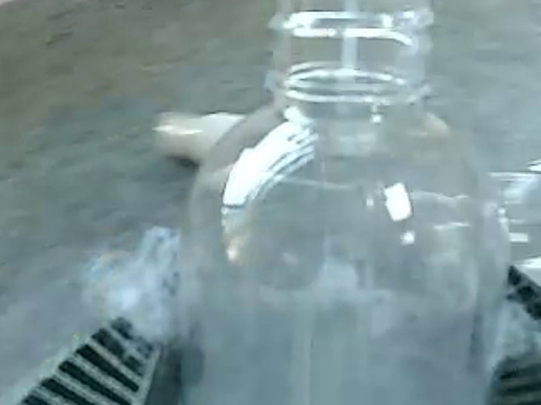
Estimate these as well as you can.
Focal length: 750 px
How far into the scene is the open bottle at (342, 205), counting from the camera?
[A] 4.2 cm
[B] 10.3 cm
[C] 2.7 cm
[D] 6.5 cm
[B] 10.3 cm
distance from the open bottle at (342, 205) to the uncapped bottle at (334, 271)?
0.9 cm.
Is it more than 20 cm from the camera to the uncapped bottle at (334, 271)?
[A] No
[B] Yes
[A] No
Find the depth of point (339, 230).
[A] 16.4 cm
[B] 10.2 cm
[B] 10.2 cm
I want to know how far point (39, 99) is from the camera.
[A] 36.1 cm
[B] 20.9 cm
[A] 36.1 cm
